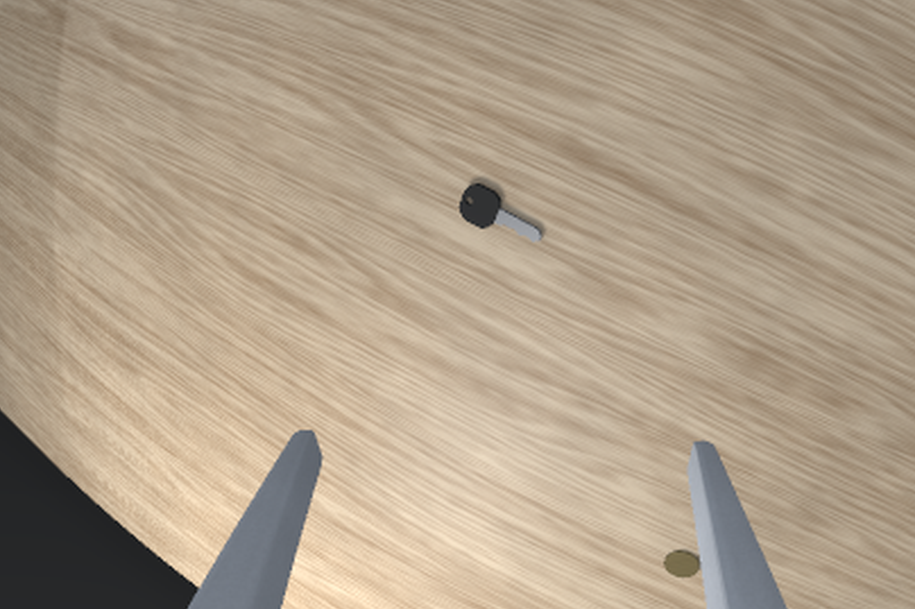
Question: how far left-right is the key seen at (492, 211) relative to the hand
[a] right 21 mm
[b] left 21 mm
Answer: [b]

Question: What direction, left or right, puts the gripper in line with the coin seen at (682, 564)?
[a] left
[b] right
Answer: [b]

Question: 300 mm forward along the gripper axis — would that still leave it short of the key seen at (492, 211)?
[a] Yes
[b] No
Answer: [b]

